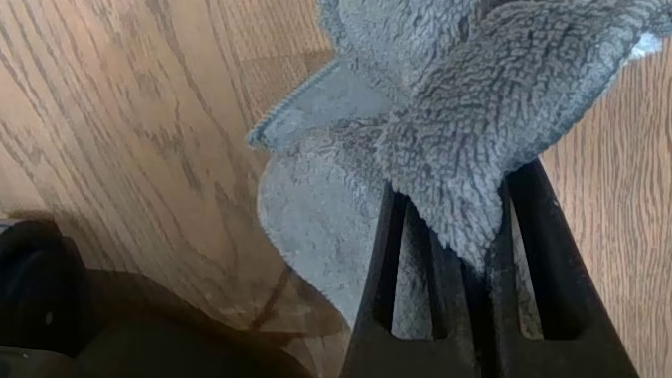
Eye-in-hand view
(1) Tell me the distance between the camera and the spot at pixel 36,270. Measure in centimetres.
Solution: Approx. 51.9 centimeters.
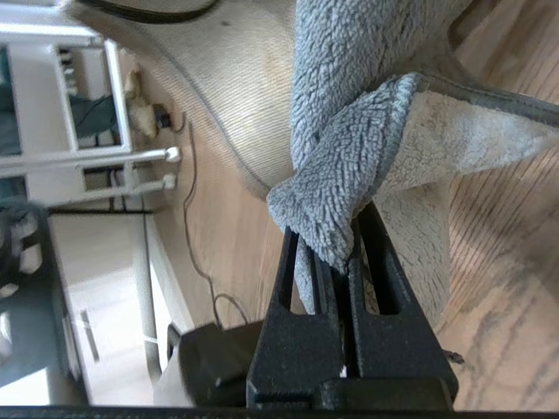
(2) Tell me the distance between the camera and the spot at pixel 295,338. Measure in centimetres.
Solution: Approx. 7.6 centimeters.
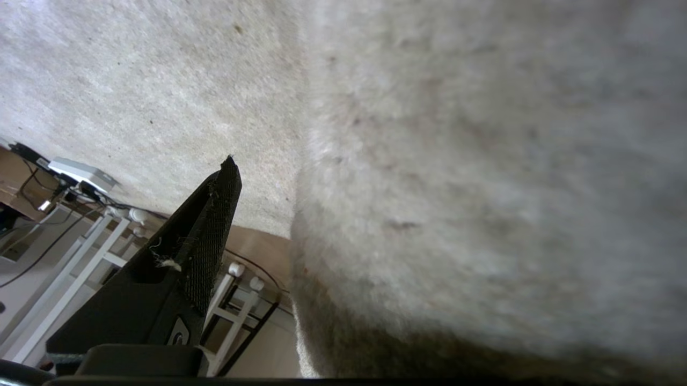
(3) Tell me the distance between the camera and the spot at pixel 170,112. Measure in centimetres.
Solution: Approx. 33.1 centimeters.
